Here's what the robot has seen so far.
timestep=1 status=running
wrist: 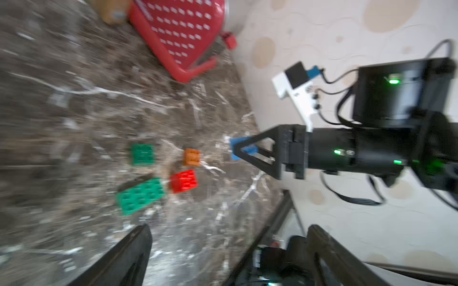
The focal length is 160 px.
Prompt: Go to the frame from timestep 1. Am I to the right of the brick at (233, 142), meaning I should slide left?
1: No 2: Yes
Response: 1: No

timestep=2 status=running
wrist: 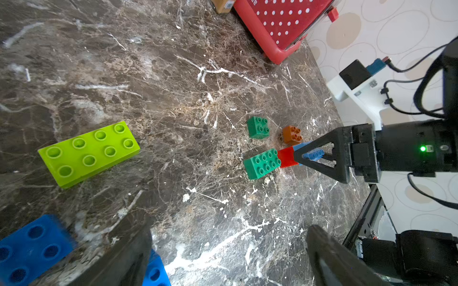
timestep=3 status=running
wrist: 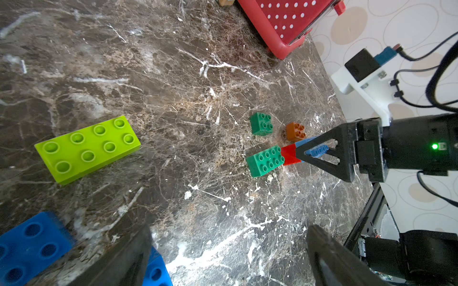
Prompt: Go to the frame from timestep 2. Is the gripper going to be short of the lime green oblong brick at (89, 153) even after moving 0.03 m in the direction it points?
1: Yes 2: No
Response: 1: Yes

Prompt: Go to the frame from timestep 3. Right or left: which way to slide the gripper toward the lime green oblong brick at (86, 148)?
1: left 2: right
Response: 1: left

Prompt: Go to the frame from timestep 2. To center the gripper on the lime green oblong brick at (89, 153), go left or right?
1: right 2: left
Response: 2: left

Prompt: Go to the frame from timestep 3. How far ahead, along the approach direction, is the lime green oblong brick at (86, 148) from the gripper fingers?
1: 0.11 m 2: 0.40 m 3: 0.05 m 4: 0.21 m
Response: 3: 0.05 m

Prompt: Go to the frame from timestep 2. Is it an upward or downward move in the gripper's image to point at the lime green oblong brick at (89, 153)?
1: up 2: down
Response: 1: up

